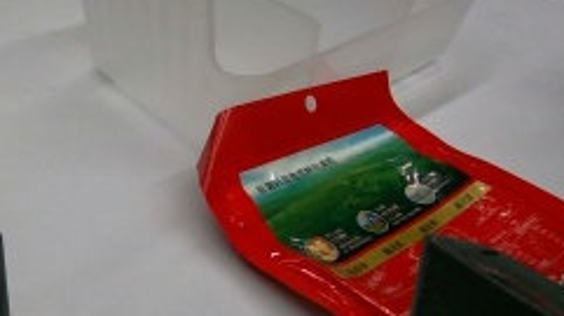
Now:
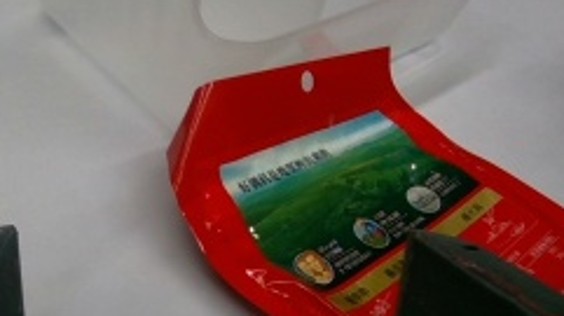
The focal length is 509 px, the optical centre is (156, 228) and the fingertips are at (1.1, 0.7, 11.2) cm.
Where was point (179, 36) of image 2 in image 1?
[200, 75]
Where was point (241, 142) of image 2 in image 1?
[256, 154]
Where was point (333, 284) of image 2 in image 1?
[338, 260]
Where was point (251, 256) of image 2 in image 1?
[269, 242]
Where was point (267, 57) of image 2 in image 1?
[276, 86]
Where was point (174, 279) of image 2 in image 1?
[206, 262]
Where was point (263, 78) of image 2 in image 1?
[271, 103]
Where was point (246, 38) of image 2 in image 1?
[254, 72]
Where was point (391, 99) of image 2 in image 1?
[392, 114]
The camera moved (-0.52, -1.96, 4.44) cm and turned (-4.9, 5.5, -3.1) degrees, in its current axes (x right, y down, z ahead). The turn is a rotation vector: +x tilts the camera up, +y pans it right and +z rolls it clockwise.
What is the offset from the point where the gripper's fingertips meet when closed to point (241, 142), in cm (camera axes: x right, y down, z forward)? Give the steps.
Same point in image 1: (256, 154)
Lens distortion: small
Corrected for the turn = (256, 154) rotated by (4.9, -5.5, 3.1) degrees = (212, 115)
Shift in x = 212 - 241 = -29 px
Pixels from centre = 212 - 156 = 56 px
Depth = (focal length * move right - pixels from centre * move ahead) / shift = (509 * (-0.52) - 56 * 4.44) / (-29) = (-264.68 - 248.64) / (-29) = -513.32 / (-29) = 17.7 cm
Right of the camera = (x - centre x) * depth / focal length = (241 - 156) * 17.7 / 509 = 3.0 cm
Down from the camera = (y - centre y) * depth / focal length = (142 - 228) * 17.7 / 509 = -3.0 cm
Offset = (right, down, depth) - fingertips = (3.0, -3.0, 17.7) - (1.1, 0.7, 11.2) = (1.9, -3.7, 6.5) cm
Is that point where the fingertips would close? no
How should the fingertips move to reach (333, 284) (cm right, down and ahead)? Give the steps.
Same point in image 1: (338, 260)
Lens distortion: small
Corrected for the turn = (338, 260) rotated by (4.9, -5.5, 3.1) degrees = (283, 224)
Shift in y = 224 - 284 = -60 px
Pixels from centre = 224 - 228 = -4 px
Depth = (focal length * move down - pixels from centre * move ahead) / shift = (509 * (-1.96) - (-4) * 4.44) / (-60) = (-997.64 - (-17.76)) / (-60) = -979.88 / (-60) = 16.3 cm
Right of the camera = (x - centre x) * depth / focal length = (333 - 156) * 16.3 / 509 = 5.7 cm
Down from the camera = (y - centre y) * depth / focal length = (284 - 228) * 16.3 / 509 = 1.8 cm
Offset = (right, down, depth) - fingertips = (5.7, 1.8, 16.3) - (1.1, 0.7, 11.2) = (4.6, 1.1, 5.1) cm
Is that point where the fingertips would close? no
